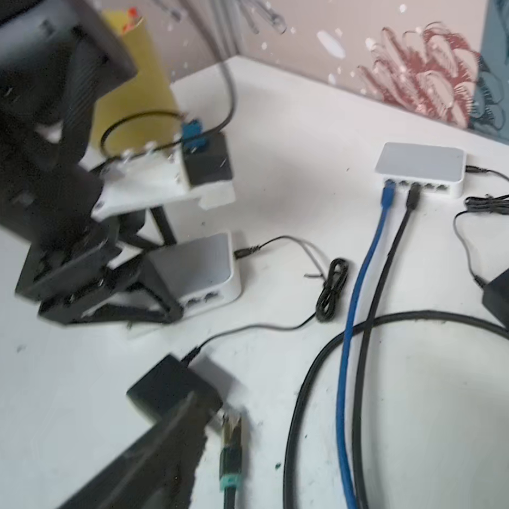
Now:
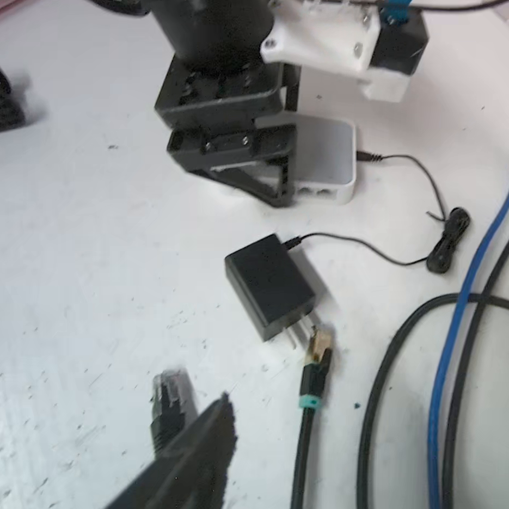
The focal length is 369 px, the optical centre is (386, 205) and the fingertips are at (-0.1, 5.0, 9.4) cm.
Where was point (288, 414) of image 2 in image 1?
[214, 502]
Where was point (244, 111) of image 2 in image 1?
[88, 265]
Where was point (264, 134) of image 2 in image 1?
[118, 272]
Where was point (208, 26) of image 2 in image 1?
[40, 214]
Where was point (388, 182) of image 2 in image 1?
[275, 265]
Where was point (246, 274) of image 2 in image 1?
[151, 400]
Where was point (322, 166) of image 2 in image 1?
[200, 275]
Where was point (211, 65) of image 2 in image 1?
[58, 240]
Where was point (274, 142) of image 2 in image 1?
[125, 273]
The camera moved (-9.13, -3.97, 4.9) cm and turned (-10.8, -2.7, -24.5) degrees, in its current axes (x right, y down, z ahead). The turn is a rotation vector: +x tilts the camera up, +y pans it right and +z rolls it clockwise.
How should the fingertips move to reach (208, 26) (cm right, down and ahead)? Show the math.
Same point in image 1: (40, 214)
Lens distortion: small
With the camera's turn undone = (40, 214) rotated by (10.8, 2.7, 24.5) degrees = (97, 4)
Shift in x = 97 - 208 = -111 px
Pixels from centre = 97 - 386 = -289 px
Depth = (focal length * move right - pixels from centre * move ahead) / shift = (369 * (-9.13) - (-289) * 4.9) / (-111) = (-3368.97 - (-1416.1)) / (-111) = -1952.87 / (-111) = 17.6 cm
Right of the camera: about -8.6 cm
Down from the camera: about -8.0 cm
From the fingertips = (right, down, depth) - fingertips = (-8.6, -8.0, 17.6) - (-0.1, 5.0, 9.4) = (-8.5, -13.0, 8.2) cm
Would closing now pinch that exact spot? no
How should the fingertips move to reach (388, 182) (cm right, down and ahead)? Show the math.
Same point in image 1: (275, 265)
Lens distortion: small
With the camera's turn undone = (275, 265) rotated by (10.8, 2.7, 24.5) degrees = (293, 150)
Shift in x = 293 - 388 = -95 px
Pixels from centre = 293 - 386 = -93 px
Depth = (focal length * move right - pixels from centre * move ahead) / shift = (369 * (-9.13) - (-93) * 4.9) / (-95) = (-3368.97 - (-455.7)) / (-95) = -2913.27 / (-95) = 30.7 cm
Right of the camera = (x - centre x) * depth / focal length = (388 - 386) * 30.7 / 369 = 0.2 cm
Down from the camera = (y - centre y) * depth / focal length = (182 - 205) * 30.7 / 369 = -1.9 cm
From the fingertips = (right, down, depth) - fingertips = (0.2, -1.9, 30.7) - (-0.1, 5.0, 9.4) = (0.3, -6.9, 21.3) cm
Would closing now pinch that exact spot? no
